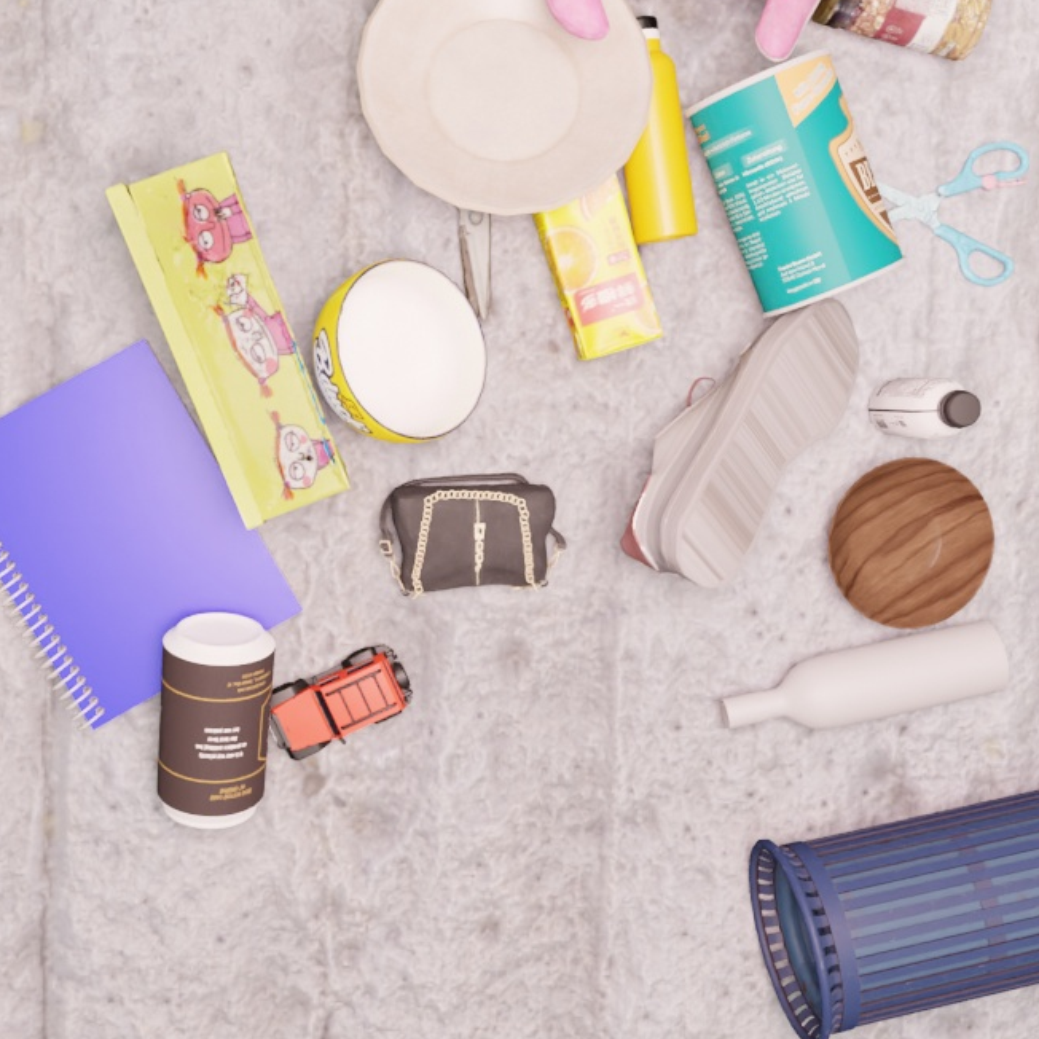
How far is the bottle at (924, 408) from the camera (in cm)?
97.5
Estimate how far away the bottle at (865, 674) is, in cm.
102.3
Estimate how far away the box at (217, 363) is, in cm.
92.4
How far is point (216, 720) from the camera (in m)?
0.922
